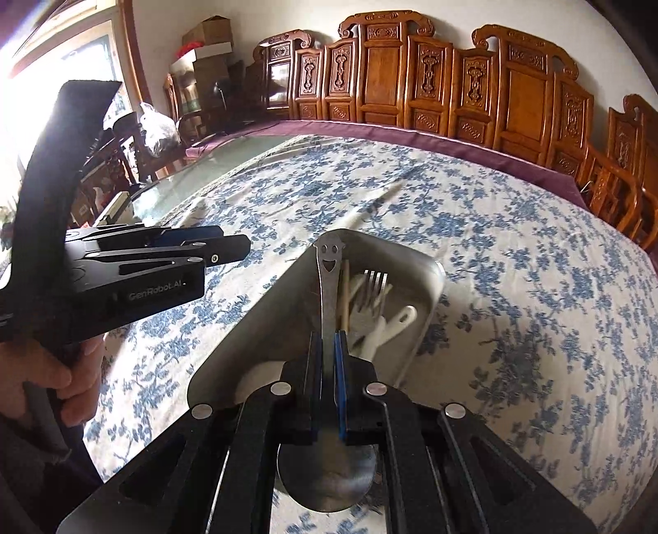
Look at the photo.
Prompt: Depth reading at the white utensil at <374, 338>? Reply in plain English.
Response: 0.210 m, roughly.

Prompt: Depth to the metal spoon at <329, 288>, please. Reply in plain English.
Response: I'd estimate 0.146 m.

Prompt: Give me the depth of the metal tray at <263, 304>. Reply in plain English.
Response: Its depth is about 0.199 m.

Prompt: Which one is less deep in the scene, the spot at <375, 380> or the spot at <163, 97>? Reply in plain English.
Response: It's the spot at <375, 380>.

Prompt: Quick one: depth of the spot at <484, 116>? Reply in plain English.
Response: Roughly 0.786 m from the viewpoint.

